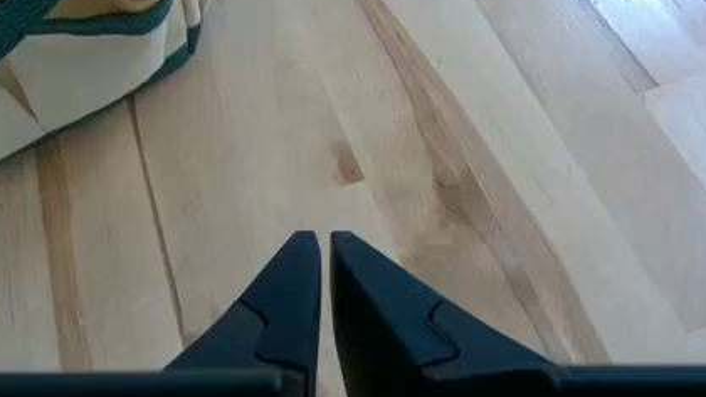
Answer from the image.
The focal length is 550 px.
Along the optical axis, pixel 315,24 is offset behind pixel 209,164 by thirty-seven millimetres.
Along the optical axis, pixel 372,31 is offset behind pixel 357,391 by one hundred seventy-three millimetres.
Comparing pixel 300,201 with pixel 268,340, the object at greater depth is pixel 300,201.
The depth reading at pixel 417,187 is two hundred thirty-three millimetres.
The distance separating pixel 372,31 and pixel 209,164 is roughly one hundred four millimetres.
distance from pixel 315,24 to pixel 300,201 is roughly ninety-four millimetres
